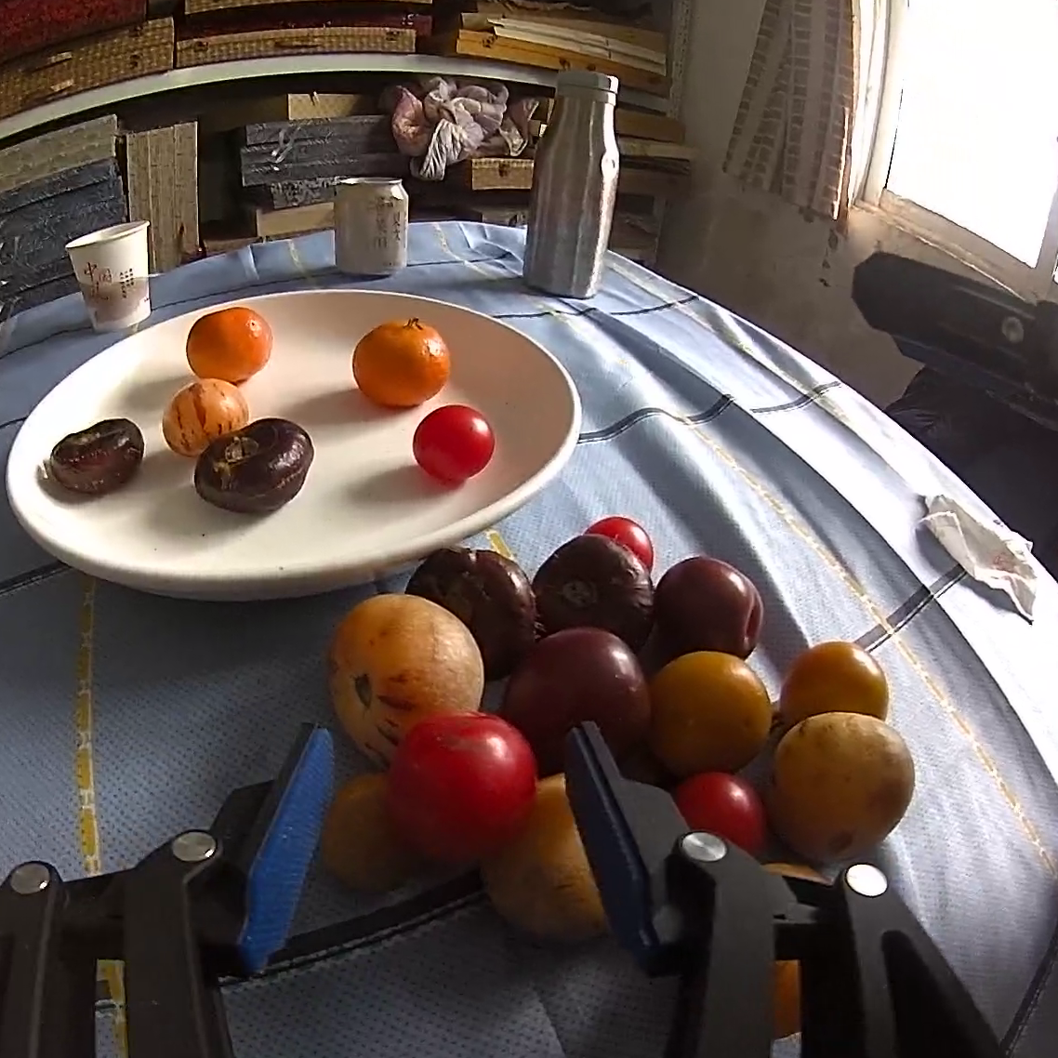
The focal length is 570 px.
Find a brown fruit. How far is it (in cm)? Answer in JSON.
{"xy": [401, 661], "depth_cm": 13.2}
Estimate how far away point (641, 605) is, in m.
0.17
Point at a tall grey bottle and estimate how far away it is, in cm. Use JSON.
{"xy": [576, 166], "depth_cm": 35.9}
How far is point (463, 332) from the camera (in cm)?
29.7
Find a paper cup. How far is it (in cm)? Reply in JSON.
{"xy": [112, 258], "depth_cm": 32.9}
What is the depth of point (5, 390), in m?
0.31
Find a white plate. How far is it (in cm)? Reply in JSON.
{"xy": [364, 515], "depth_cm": 21.0}
